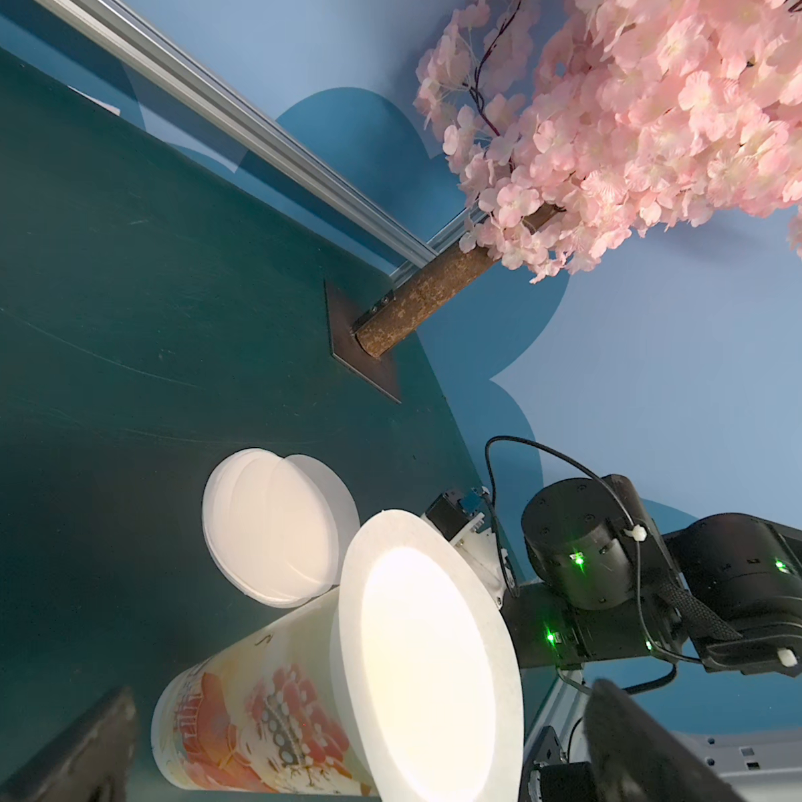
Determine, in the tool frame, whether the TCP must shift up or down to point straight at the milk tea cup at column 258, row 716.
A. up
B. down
B. down
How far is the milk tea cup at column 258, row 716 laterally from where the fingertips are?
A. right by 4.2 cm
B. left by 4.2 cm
B. left by 4.2 cm
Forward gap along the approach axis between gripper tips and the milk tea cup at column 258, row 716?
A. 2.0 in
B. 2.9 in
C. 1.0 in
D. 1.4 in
A. 2.0 in
